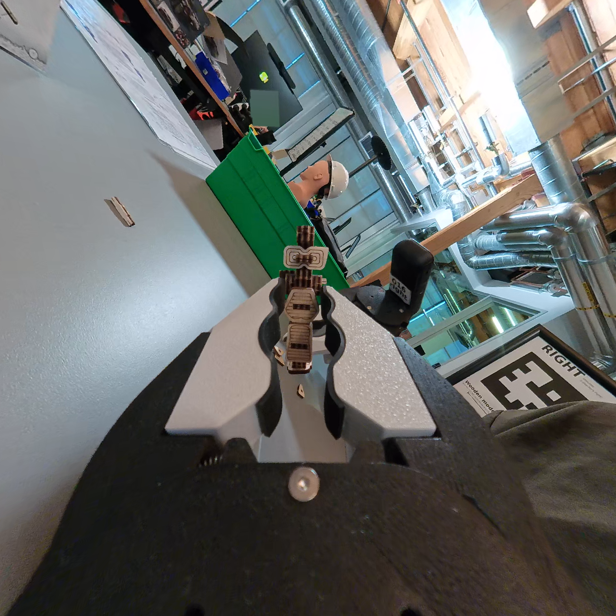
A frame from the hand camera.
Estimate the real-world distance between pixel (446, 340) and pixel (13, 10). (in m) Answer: About 5.12 m
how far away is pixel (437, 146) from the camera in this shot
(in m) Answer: About 4.15 m
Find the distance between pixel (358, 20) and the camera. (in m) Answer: About 3.65 m
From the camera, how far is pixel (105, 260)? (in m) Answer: About 0.14 m
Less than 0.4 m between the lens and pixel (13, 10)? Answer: Yep
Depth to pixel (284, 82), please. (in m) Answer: About 4.94 m
